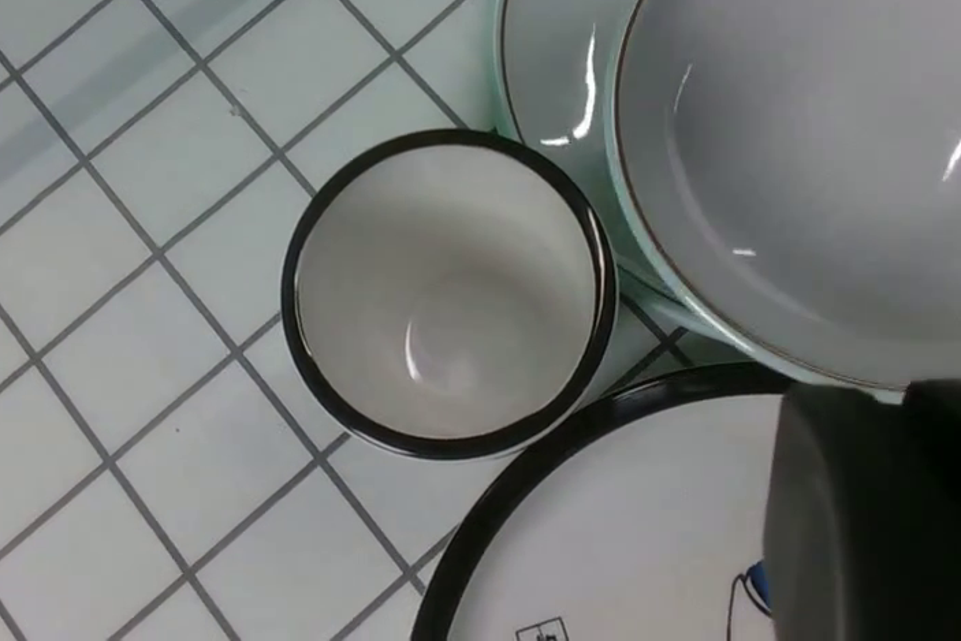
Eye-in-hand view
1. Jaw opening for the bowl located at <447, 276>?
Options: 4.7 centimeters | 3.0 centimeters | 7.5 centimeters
7.5 centimeters
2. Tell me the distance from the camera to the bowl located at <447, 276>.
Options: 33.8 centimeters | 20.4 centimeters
33.8 centimeters
